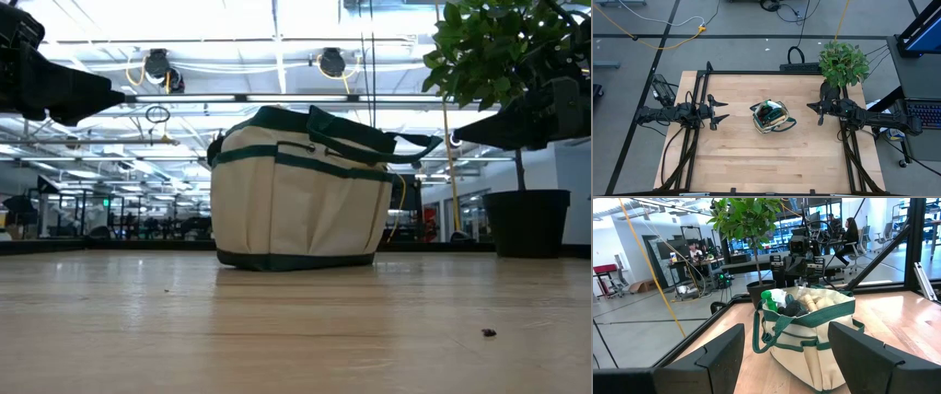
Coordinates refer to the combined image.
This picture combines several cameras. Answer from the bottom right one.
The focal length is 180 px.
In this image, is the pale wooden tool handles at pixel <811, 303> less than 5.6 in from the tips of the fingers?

No.

